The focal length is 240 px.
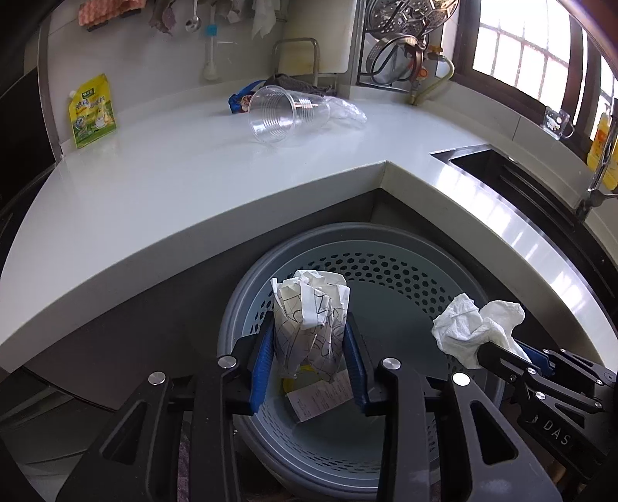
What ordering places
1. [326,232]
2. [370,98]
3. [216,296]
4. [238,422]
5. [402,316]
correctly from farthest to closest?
[370,98]
[402,316]
[326,232]
[216,296]
[238,422]

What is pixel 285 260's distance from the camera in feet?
0.768

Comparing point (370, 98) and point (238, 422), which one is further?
point (370, 98)

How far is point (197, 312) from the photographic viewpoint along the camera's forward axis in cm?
20.8

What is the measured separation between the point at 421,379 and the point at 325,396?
1.093 feet

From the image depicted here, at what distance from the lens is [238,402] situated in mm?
61

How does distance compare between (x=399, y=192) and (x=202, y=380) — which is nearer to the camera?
(x=202, y=380)

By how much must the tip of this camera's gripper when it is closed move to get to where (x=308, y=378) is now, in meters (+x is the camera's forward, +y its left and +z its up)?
(0.246, 0.001, -0.174)

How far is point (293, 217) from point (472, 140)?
551 millimetres

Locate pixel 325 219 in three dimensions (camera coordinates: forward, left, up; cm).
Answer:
(25.4, -1.8, 4.3)

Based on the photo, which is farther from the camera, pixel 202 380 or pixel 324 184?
pixel 324 184

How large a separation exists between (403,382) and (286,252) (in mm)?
179

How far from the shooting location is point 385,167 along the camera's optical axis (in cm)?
24.5

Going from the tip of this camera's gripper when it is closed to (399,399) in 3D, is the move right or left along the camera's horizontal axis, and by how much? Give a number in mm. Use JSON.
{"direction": "right", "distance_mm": 27}

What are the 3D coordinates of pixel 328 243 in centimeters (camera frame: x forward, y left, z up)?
(25.7, -2.1, 1.6)

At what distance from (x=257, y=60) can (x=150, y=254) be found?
71.3 cm

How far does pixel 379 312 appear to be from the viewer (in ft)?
1.110

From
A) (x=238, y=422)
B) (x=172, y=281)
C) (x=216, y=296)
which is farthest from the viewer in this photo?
(x=216, y=296)

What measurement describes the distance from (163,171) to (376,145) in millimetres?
254

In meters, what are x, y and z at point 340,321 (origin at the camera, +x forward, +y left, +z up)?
(0.108, -0.015, -0.029)

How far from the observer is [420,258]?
0.841 ft

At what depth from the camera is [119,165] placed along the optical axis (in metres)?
0.222

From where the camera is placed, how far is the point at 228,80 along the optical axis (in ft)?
1.708

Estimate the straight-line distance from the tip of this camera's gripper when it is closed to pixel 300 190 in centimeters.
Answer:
11.0

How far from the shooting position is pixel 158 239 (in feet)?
0.445

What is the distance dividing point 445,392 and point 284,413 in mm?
319

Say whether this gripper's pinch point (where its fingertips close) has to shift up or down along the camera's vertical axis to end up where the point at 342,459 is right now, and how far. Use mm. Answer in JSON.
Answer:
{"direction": "down", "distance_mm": 162}
